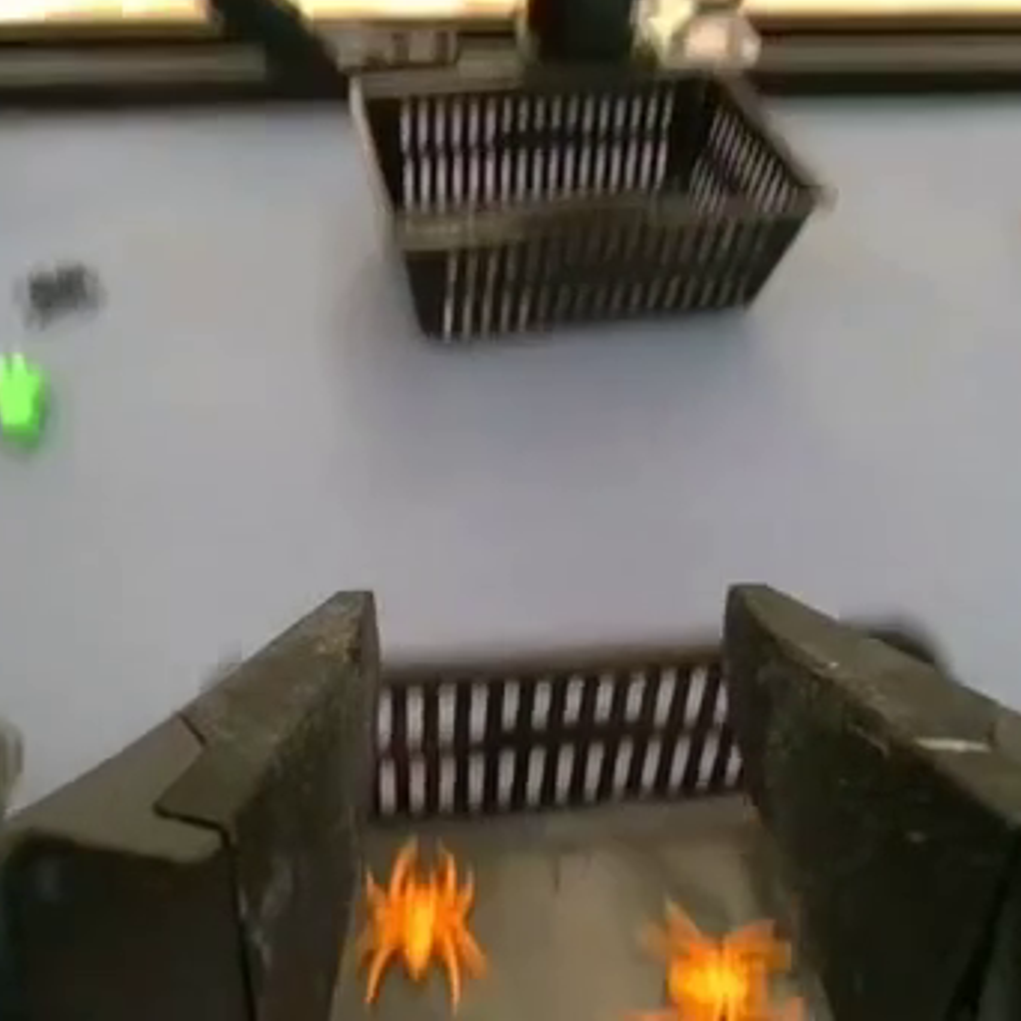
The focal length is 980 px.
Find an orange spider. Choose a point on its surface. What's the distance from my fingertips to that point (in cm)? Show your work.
Where the fingertips would meet: pixel (548, 650), depth ≈ 10.9 cm
Orange spider: pixel (413, 926), depth ≈ 21.3 cm
Ahead = object depth - fingertip depth = 21.3 - 10.9 = 10.4 cm
Right of the fingertips ≈ -1.9 cm
Down from the fingertips ≈ 7.9 cm
Straight-line distance = √(ahead² + right² + down²) = √(10.4² + (-1.9)² + 7.9²) = 13.2 cm
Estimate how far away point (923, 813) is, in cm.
6.9
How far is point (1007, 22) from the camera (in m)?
0.534
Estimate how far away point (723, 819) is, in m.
0.232
